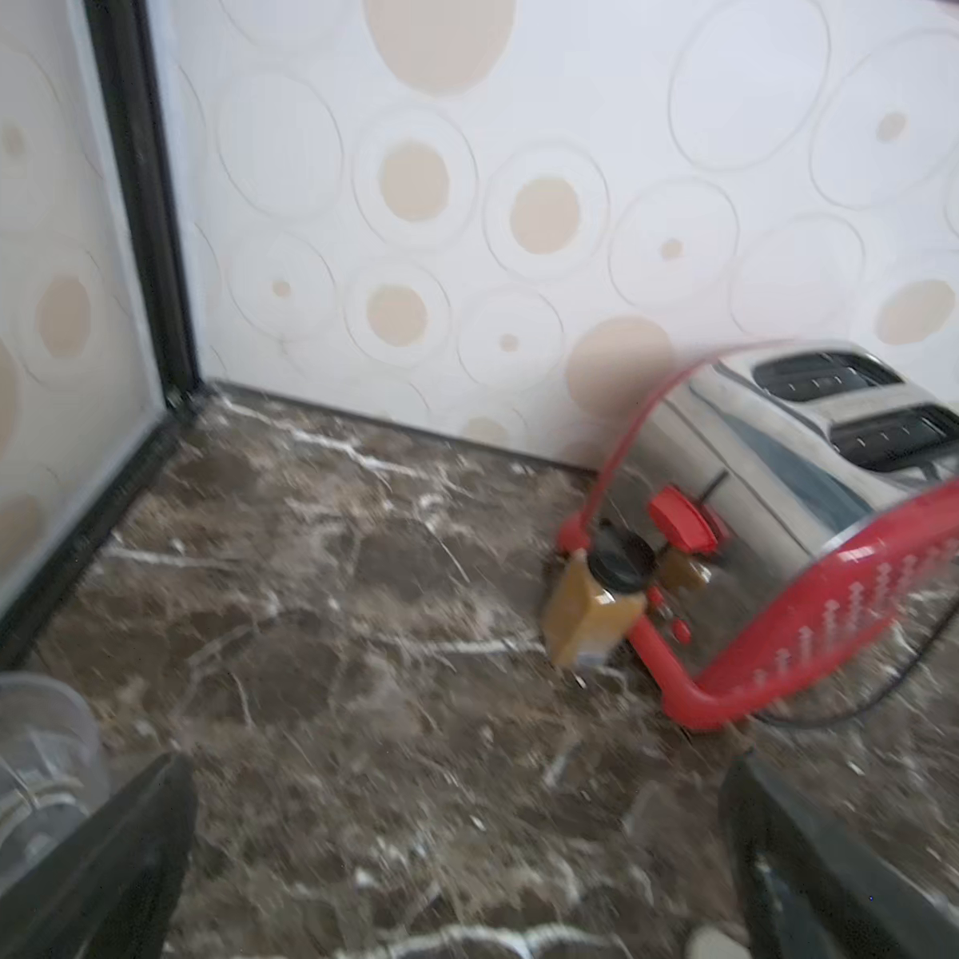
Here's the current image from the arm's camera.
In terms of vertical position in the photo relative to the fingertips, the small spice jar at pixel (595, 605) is further up.
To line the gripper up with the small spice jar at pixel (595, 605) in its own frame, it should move 9 centimeters to the right and 13 centimeters down.
